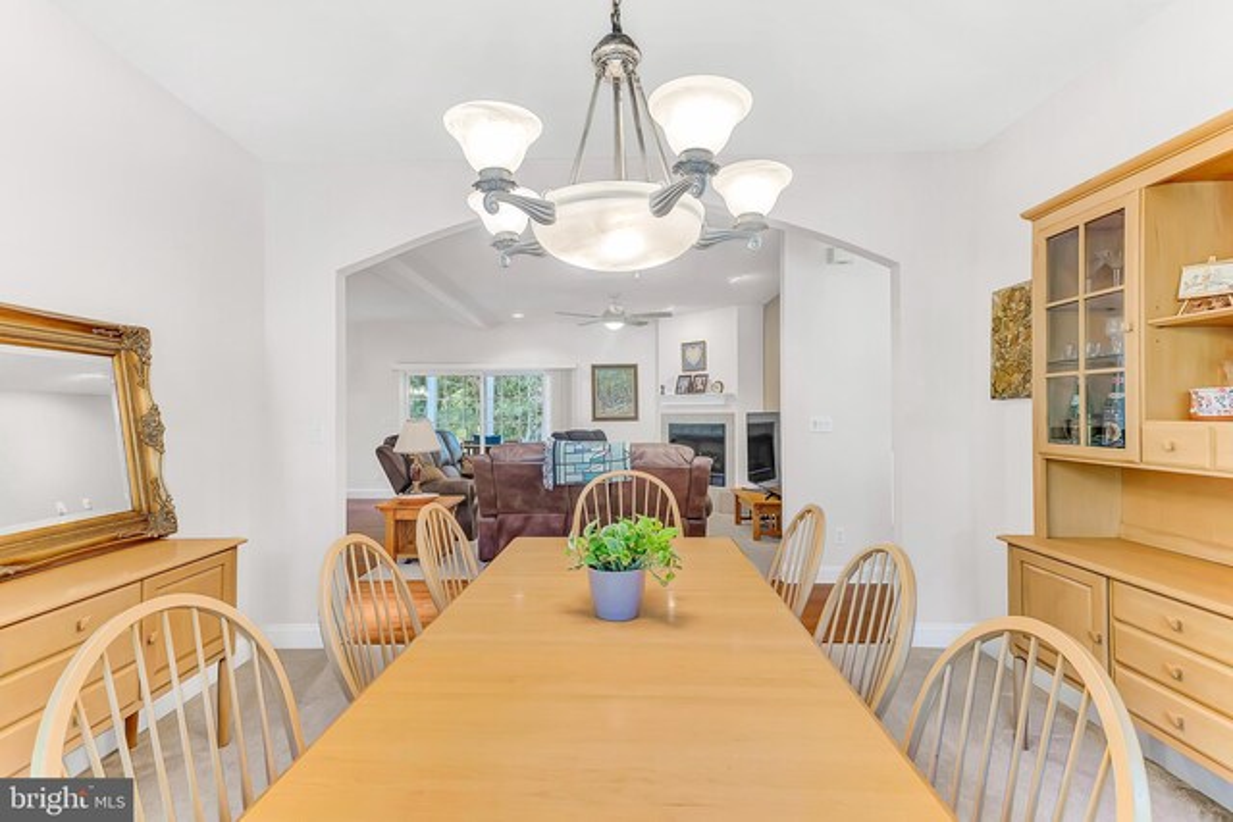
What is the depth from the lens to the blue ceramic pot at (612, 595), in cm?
159.5
